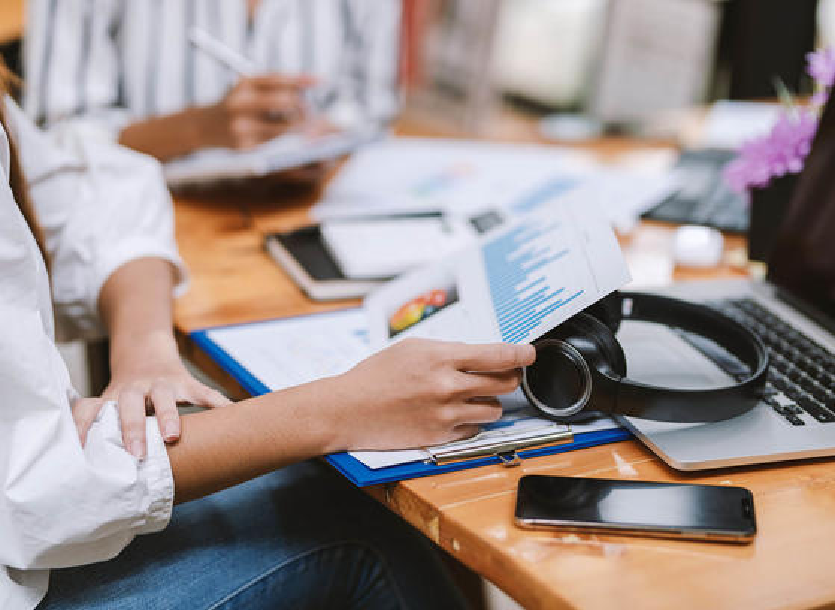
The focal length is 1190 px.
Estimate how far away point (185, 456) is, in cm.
76.5
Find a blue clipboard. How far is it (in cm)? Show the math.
Location: (405, 468)
Edge pixels: (193, 340), (626, 438)
Span in pixels = √((626 - 193)² + (438 - 340)²) = 444 px
True span ≈ 28.1 cm
Distance = focal length × true span / span in pixels = 1190 × 28.1 / 444 = 75.3 cm
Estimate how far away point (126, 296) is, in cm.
97.7
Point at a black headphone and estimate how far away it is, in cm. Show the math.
Location: (602, 364)
Edge pixels: (525, 370), (767, 361)
Span in pixels = √((767 - 525)² + (370 - 361)²) = 242 px
True span ≈ 15.5 cm
Distance = focal length × true span / span in pixels = 1190 × 15.5 / 242 = 76.2 cm
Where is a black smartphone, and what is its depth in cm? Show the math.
Location: (635, 509)
Edge pixels: (519, 500), (752, 515)
Span in pixels = √((752 - 519)² + (515 - 500)²) = 233 px
True span ≈ 13.7 cm
Distance = focal length × true span / span in pixels = 1190 × 13.7 / 233 = 70.0 cm
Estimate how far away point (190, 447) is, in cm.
76.8
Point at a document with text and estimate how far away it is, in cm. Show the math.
Location: (505, 281)
Edge pixels: (371, 326), (616, 242)
Span in pixels = √((616 - 371)² + (326 - 242)²) = 259 px
True span ≈ 18.2 cm
Distance = focal length × true span / span in pixels = 1190 × 18.2 / 259 = 83.6 cm
